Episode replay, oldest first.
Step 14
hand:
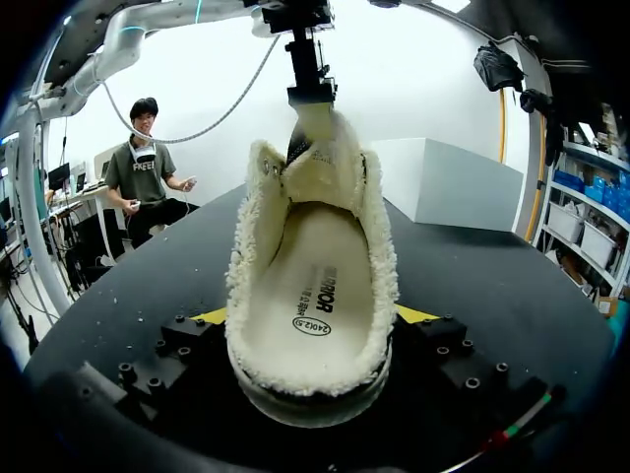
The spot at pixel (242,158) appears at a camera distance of 1.4 metres.
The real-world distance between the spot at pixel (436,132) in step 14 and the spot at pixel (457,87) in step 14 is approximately 0.5 metres.
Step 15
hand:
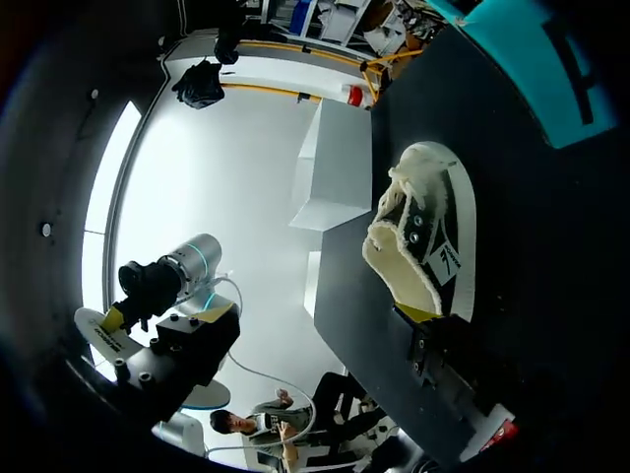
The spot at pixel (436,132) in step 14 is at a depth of 1.3 metres.
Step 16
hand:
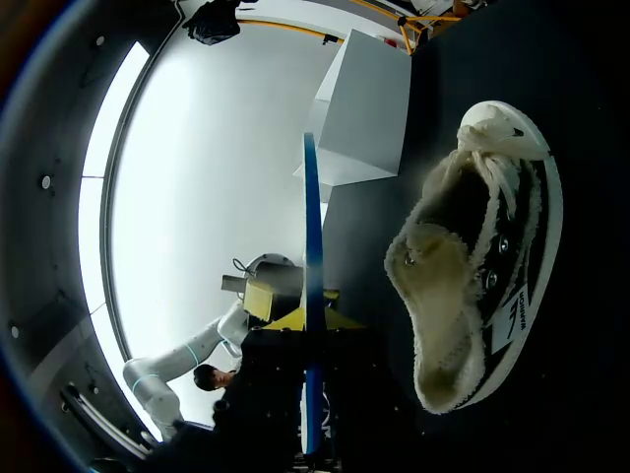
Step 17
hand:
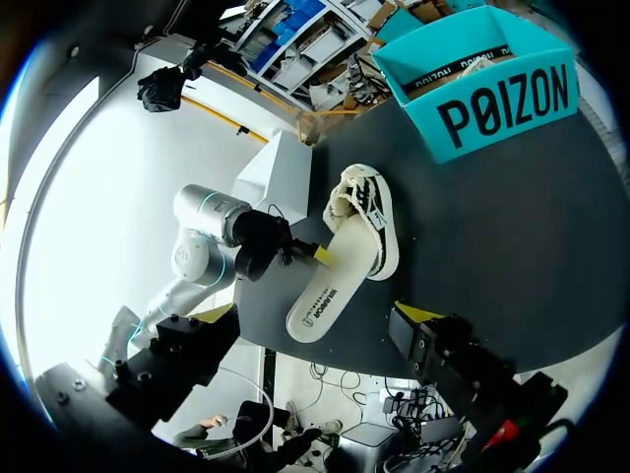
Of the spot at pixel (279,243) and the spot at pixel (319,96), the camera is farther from the spot at pixel (319,96).
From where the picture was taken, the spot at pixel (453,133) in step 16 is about 0.2 metres away.
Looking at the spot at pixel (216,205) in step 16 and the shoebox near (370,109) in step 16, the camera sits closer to the shoebox near (370,109) in step 16.
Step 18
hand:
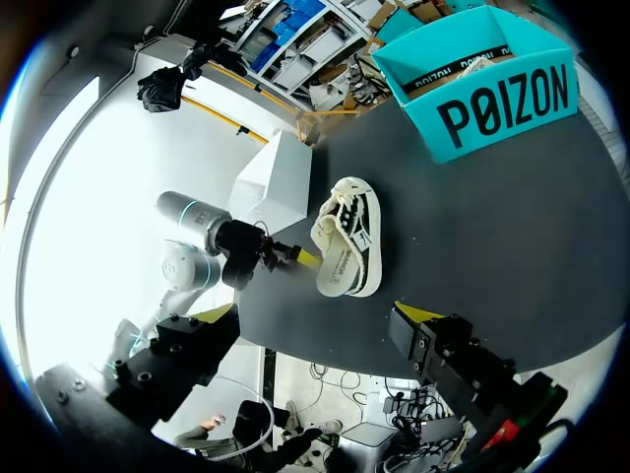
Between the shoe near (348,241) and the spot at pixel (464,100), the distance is 0.3 metres.
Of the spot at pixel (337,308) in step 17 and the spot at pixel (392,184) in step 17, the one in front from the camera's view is the spot at pixel (337,308) in step 17.
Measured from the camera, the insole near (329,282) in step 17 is 0.3 metres away.
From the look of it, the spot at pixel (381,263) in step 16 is 0.3 metres from the camera.
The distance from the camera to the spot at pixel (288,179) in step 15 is 1.7 metres.
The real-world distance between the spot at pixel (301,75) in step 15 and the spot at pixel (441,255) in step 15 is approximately 2.3 metres.
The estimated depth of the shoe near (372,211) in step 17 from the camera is 0.3 metres.
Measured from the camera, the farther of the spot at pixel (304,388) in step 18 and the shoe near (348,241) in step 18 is the spot at pixel (304,388) in step 18.
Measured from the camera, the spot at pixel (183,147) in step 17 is 1.5 metres away.
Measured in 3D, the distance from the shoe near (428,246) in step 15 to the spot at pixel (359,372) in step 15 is 0.3 metres.
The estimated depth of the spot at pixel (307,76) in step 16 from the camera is 1.3 metres.
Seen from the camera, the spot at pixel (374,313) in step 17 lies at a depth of 0.3 metres.
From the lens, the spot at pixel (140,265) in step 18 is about 1.1 metres away.
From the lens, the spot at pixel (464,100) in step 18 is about 0.2 metres away.
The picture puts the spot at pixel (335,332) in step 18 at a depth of 0.4 metres.
